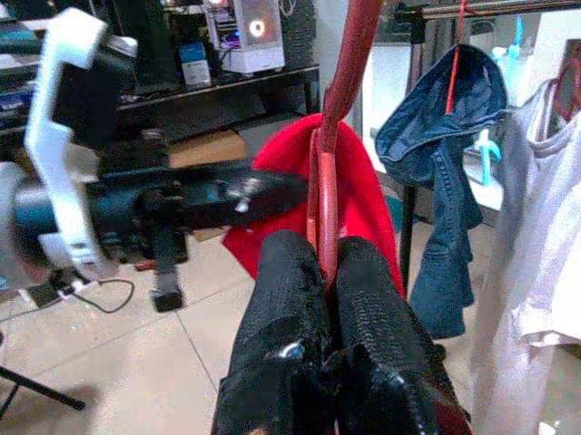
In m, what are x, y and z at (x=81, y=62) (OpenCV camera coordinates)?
(-0.073, -0.053, 0.130)

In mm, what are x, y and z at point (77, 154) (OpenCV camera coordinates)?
(-86, -24, 151)

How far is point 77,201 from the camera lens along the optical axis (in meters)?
0.157

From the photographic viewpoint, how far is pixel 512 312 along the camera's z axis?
47.9 centimetres

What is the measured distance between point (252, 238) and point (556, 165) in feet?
1.446

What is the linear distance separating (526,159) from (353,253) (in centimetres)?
57.3

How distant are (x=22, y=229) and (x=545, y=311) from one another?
1.657 feet

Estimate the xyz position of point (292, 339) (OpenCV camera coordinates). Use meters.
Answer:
(0.001, 0.020, 0.059)

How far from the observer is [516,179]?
56.8 centimetres

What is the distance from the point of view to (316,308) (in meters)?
0.065

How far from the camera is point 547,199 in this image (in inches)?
18.51

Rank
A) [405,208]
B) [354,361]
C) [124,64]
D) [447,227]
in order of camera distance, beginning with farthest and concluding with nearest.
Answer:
[405,208] → [447,227] → [124,64] → [354,361]

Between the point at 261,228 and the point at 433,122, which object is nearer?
the point at 261,228

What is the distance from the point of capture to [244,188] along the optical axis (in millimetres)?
172

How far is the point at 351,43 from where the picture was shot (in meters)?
0.067

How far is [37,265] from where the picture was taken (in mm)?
175

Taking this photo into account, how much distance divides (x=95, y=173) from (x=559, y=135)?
49.6 cm

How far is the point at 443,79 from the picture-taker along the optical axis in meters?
0.616

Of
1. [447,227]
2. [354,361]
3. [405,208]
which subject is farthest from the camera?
[405,208]

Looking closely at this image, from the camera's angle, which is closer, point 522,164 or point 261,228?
point 261,228

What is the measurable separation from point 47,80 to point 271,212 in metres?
0.101

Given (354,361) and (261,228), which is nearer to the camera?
(354,361)

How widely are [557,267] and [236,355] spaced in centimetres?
47.1
